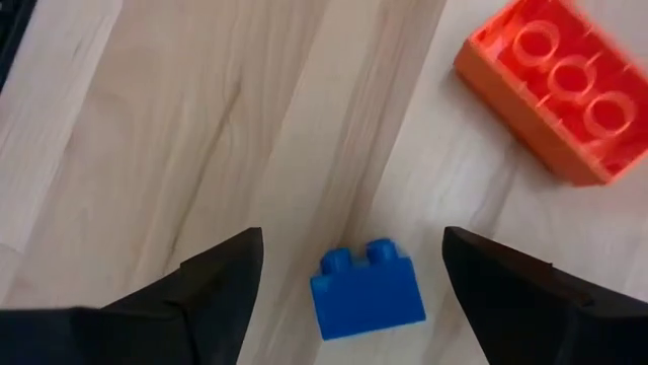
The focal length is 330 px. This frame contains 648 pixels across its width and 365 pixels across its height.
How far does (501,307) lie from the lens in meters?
0.078

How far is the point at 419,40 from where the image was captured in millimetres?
134

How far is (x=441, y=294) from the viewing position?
4.90 inches

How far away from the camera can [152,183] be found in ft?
0.468

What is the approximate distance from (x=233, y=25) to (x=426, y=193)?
0.110m

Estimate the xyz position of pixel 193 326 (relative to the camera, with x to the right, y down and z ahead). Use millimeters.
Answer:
(-25, 27, 62)

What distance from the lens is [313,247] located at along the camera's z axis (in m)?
0.132

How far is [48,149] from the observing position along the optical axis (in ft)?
0.494

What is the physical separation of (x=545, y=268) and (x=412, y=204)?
58 millimetres

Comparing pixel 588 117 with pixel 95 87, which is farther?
pixel 95 87

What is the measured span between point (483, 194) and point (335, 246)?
6.1 cm

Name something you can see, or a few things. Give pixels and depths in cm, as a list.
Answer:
- small blue block (367,290): 9.7 cm
- longer orange-red block (552,91): 10.6 cm

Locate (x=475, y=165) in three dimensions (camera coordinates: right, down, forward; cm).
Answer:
(5.8, -0.7, 12.7)

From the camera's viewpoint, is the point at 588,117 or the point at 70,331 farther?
the point at 588,117

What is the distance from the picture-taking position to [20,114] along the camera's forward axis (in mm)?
154

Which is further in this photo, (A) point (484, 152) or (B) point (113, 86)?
(B) point (113, 86)

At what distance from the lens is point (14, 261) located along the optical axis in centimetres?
14.8

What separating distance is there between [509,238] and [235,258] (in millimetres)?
101
